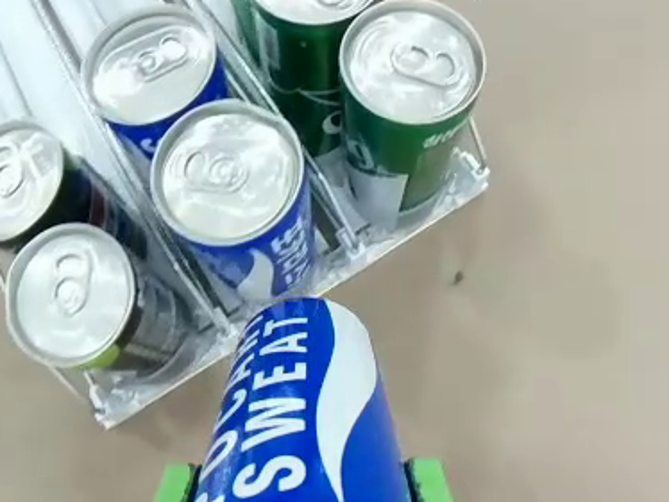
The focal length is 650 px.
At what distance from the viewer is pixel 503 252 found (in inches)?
13.77

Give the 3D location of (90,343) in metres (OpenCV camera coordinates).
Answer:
(-0.088, 0.033, 0.218)

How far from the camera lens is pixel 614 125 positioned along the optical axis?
368 millimetres

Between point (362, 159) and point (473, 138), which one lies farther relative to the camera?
point (473, 138)

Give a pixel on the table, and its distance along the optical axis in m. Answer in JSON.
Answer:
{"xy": [625, 215], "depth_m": 0.354}

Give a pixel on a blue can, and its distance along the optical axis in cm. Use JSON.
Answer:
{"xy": [299, 467], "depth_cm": 11.1}

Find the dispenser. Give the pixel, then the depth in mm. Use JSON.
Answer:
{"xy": [25, 13], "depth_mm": 393}

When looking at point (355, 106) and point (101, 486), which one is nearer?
point (355, 106)

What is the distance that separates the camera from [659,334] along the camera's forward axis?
0.337 metres

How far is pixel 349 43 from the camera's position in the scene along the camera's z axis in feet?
0.737

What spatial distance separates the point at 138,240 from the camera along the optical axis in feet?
1.075

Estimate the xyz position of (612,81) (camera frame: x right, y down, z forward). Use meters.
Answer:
(0.177, -0.110, 0.375)

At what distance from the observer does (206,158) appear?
0.215m

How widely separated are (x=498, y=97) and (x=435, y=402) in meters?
0.183

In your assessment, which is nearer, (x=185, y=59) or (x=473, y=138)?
(x=185, y=59)

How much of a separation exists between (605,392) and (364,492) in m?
0.268

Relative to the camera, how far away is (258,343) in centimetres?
17.4

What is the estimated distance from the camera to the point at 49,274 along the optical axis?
0.222 meters

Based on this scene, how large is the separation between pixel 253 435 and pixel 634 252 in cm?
29.7

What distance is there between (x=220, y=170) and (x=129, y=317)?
6.2 cm
